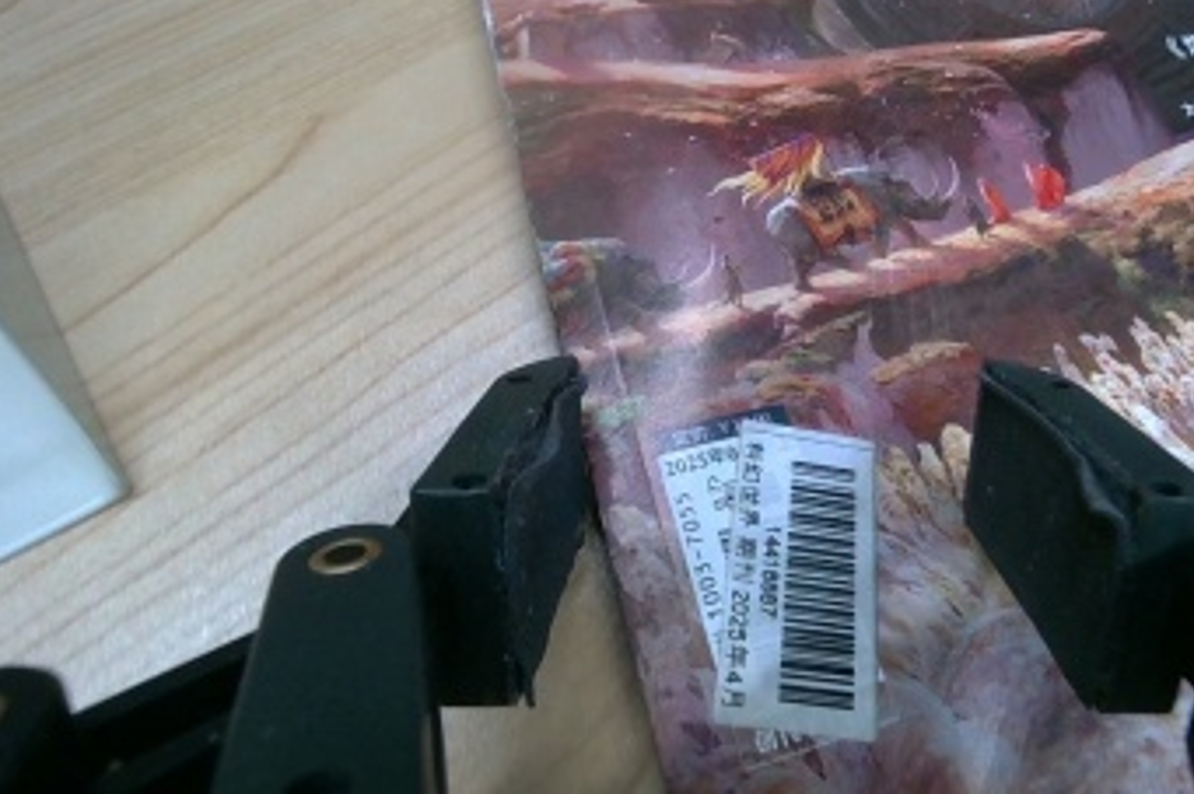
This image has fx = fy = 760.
Query: Facing the lens head-on, would the magazine be off to your left or right?
Result: Left.
Query: Is the magazine neither left of the centre nor in the exact middle of the photo?
Result: Yes.
